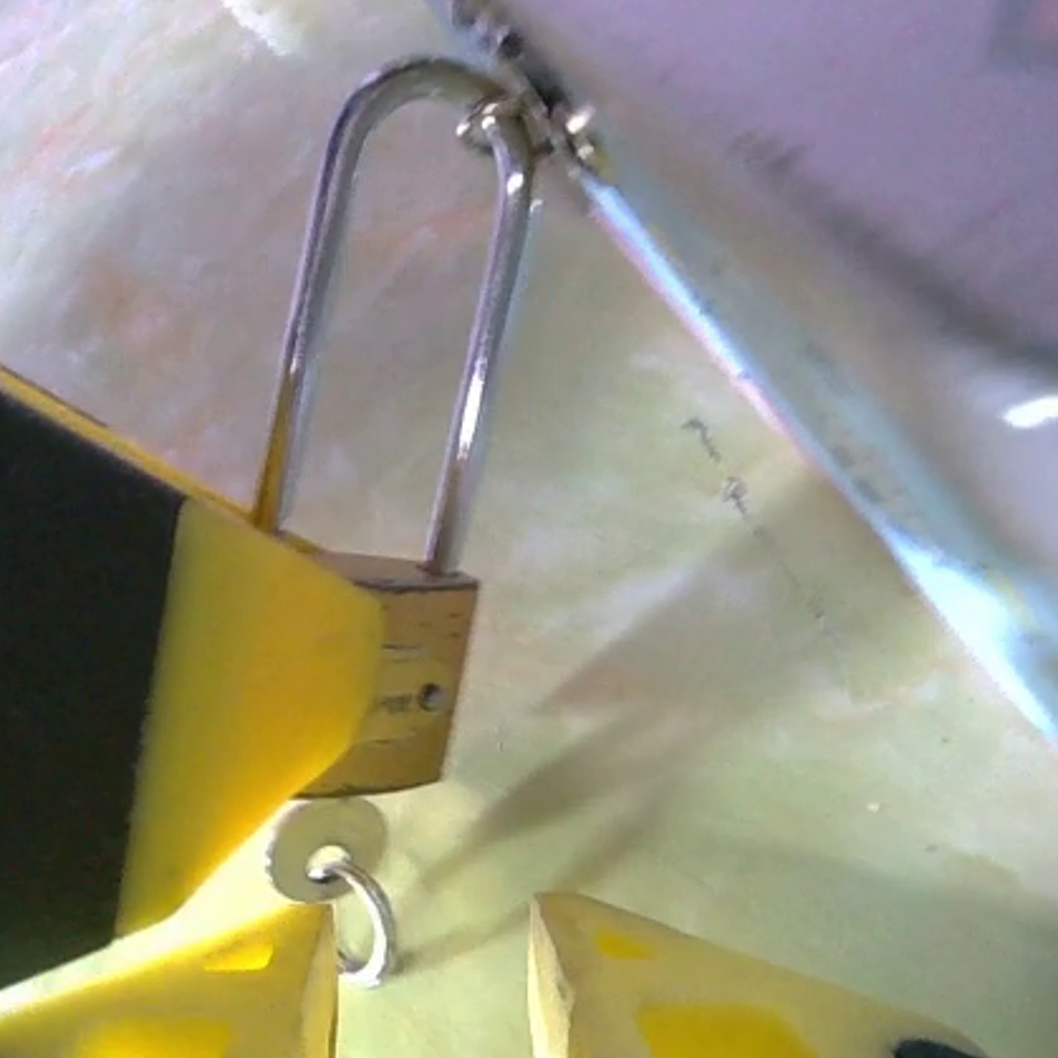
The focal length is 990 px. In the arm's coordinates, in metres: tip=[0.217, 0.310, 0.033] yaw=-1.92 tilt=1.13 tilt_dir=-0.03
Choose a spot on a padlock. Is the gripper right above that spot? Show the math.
Padlock: at (407, 688)
Going straight down, the gripper lands at: (432, 947)
Error right in the picture ≈ -0.001 m
Error up in the picture ≈ 0.027 m
Picture right, in the arm's axes = (cos(yaw), sin(yaw)) = (cos(-1.92), sin(-1.92)) = (-0.342, -0.940)
Picture up, in the arm's axes = (-sin(yaw), cos(yaw)) = (0.940, -0.342)
Move = error right × picture right + error up × picture up = -0.001 × (-0.342, -0.940) + 0.027 × (0.940, -0.342) = (0.026, -0.008) m
New position = tip + move = (0.217, 0.310) + (0.026, -0.008) = (0.243, 0.302) m
Distance to move = √(0.026² + (-0.008)²) = 0.027 m
Lined up (within 0.02 m)? 0.027 ≥ 0.02, so no
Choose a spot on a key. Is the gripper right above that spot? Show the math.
Key: at (316, 854)
Going straight down, the gripper lands at: (432, 947)
Error right in the picture ≈ -0.024 m
Error up in the picture ≈ 0.016 m
Picture right, in the arm's axes = (cos(yaw), sin(yaw)) = (cos(-1.92), sin(-1.92)) = (-0.342, -0.940)
Picture up, in the arm's axes = (-sin(yaw), cos(yaw)) = (0.940, -0.342)
Move = error right × picture right + error up × picture up = -0.024 × (-0.342, -0.940) + 0.016 × (0.940, -0.342) = (0.023, 0.017) m
New position = tip + move = (0.217, 0.310) + (0.023, 0.017) = (0.240, 0.327) m
Distance to move = √(0.023² + 0.017²) = 0.029 m
Lined up (within 0.02 m)? 0.029 ≥ 0.02, so no
